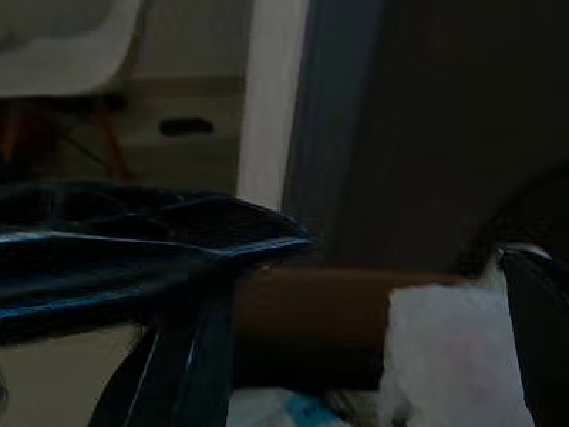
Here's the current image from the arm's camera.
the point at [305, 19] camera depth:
770 mm
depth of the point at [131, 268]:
86 mm
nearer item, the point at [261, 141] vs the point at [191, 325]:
The point at [191, 325]
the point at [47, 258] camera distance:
85 mm
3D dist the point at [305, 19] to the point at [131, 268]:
738 mm
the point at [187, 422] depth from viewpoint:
75 mm
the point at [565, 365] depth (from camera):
81 mm
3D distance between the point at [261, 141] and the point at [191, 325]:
854 mm
